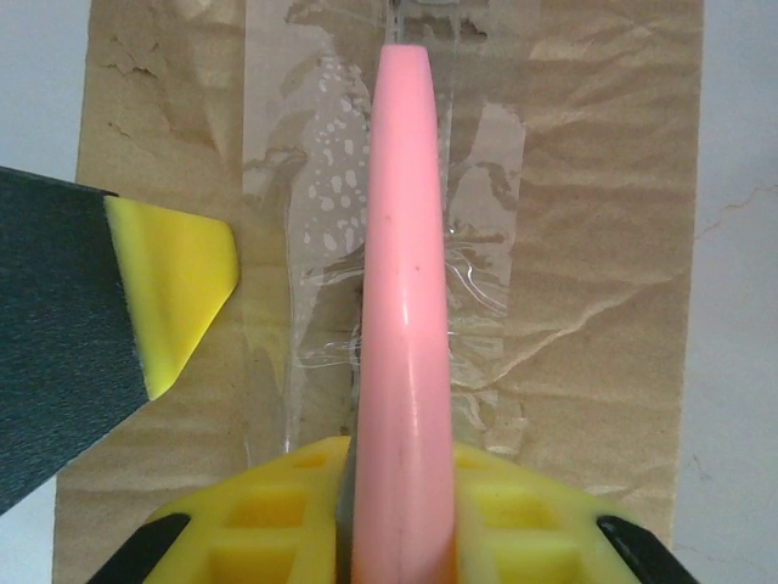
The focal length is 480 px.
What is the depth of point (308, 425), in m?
0.105
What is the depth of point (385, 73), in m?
0.075
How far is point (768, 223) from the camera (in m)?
0.265
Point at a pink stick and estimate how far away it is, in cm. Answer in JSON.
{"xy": [404, 504], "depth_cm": 5.7}
